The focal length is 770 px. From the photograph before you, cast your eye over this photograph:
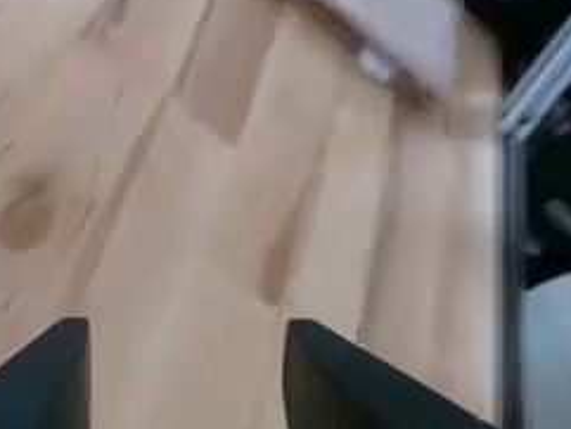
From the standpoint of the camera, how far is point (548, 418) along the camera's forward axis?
2.448 m

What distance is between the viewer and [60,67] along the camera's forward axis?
12.09 inches

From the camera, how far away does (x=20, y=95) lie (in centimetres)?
28.6

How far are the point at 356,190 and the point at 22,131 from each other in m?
0.190

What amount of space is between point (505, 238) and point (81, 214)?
29.9 cm

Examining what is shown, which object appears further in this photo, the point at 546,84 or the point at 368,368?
the point at 546,84

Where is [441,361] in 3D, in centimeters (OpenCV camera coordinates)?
(7.3, 7.2, 39.5)

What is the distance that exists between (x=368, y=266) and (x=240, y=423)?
0.414 ft

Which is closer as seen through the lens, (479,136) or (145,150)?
(145,150)

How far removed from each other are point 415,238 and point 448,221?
39 millimetres

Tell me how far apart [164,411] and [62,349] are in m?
0.185

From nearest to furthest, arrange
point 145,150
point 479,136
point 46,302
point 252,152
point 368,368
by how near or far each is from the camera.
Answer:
point 368,368, point 46,302, point 145,150, point 252,152, point 479,136

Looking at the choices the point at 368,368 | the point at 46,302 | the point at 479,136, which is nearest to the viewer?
the point at 368,368

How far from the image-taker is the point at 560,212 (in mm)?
752

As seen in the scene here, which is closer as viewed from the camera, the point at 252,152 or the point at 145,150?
the point at 145,150

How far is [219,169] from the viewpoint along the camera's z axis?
0.347m

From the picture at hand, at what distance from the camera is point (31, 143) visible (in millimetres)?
280

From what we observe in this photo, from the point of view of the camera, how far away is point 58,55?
31.0 centimetres

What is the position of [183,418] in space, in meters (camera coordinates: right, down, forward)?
(-0.037, 0.073, 0.273)

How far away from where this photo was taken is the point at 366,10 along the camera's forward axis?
0.495 m

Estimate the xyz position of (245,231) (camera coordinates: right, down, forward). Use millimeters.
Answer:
(-19, 7, 340)

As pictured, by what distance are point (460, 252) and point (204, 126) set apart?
177 millimetres

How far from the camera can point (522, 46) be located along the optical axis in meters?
0.643
